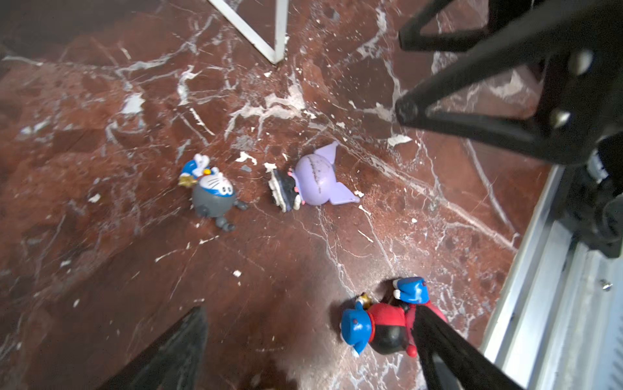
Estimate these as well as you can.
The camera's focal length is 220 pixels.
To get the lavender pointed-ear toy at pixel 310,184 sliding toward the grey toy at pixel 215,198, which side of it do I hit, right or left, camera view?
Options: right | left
right
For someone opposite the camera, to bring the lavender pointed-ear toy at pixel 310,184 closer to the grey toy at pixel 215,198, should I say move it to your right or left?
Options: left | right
right
